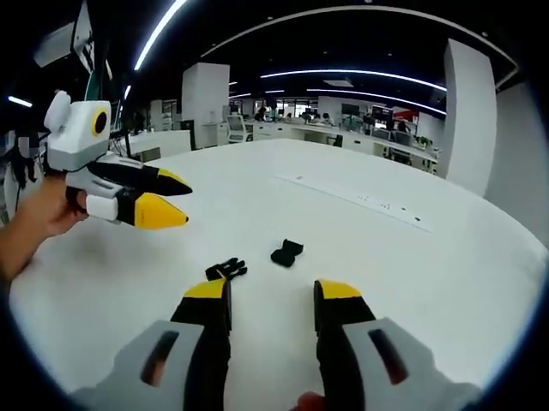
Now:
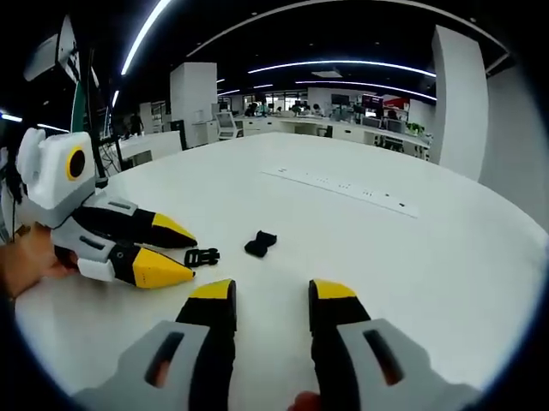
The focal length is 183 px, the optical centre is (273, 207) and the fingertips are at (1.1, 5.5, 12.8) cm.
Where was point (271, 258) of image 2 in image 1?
[297, 267]
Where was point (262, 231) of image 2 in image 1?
[287, 240]
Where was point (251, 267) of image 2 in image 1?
[278, 278]
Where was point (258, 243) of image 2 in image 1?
[285, 252]
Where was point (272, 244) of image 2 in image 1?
[299, 253]
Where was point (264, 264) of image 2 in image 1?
[291, 274]
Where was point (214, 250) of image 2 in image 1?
[235, 260]
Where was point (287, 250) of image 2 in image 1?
[311, 259]
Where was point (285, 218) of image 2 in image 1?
[302, 225]
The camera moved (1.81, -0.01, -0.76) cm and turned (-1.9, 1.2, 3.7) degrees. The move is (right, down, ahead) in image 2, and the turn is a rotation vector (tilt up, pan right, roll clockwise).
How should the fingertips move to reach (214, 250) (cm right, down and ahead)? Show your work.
Match in image 1: (235, 260)
Lens distortion: too large to triangulate
Estimated depth ≈ 16.7 cm
Right of the camera ≈ -5.7 cm
Down from the camera ≈ 4.2 cm
From the fingertips = (right, down, depth) - fingertips = (-5.7, 4.2, 16.7) - (1.1, 5.5, 12.8) = (-6.8, -1.3, 3.9) cm
Would closing now pinch that exact spot? no
